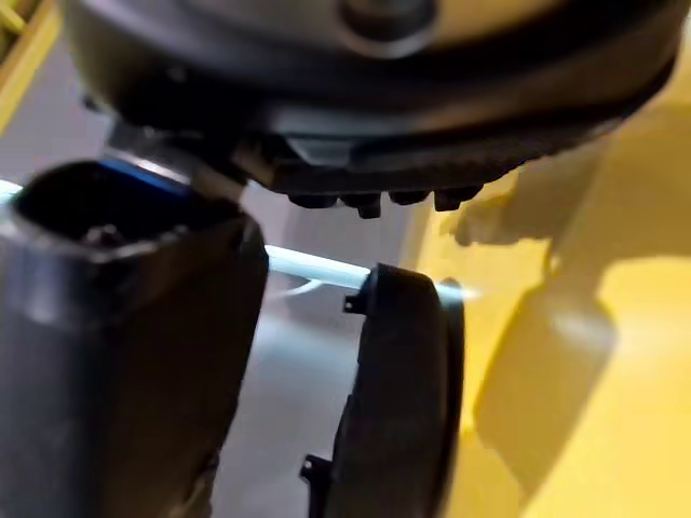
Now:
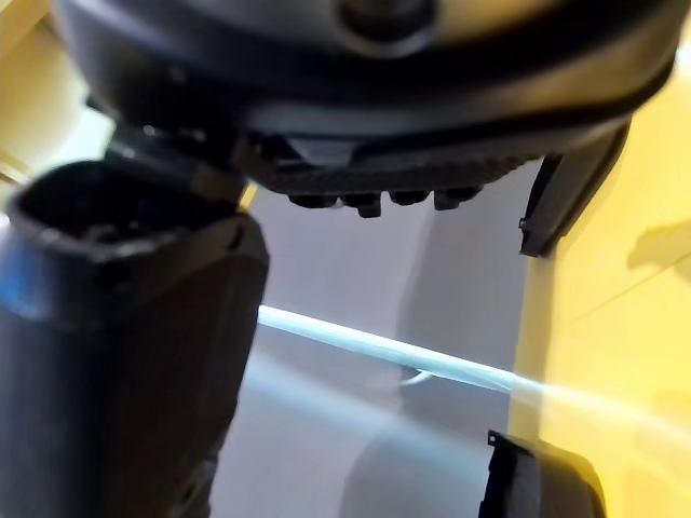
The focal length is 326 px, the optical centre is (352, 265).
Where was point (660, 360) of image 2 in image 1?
hidden
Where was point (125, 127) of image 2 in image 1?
on the gripper
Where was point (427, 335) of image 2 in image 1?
[317, 241]
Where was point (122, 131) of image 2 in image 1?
on the gripper
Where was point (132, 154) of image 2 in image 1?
moved
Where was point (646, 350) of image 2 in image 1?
hidden
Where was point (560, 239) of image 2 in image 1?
hidden
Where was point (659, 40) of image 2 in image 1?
on the gripper
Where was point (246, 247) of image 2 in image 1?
on the gripper
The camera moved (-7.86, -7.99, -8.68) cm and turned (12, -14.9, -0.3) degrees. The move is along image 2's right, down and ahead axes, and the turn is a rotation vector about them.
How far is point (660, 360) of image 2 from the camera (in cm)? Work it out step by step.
Match in image 1: hidden, so can't triangulate
Depth by eye ≈ 19.0 cm
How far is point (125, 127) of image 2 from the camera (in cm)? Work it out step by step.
Match in image 1: it moves with the camera, so can't triangulate
Depth by eye ≈ 5.6 cm
